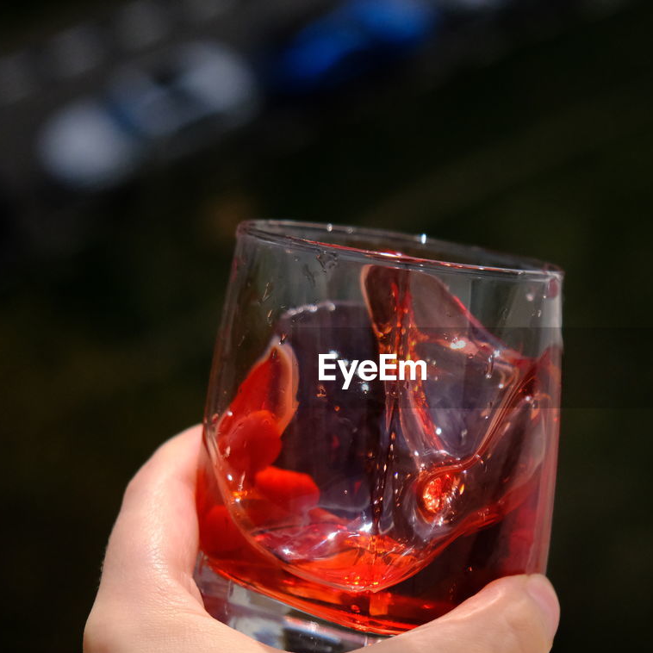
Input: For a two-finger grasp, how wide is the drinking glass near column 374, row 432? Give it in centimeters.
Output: ~7.6cm
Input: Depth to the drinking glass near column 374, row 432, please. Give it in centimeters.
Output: ~21.6cm
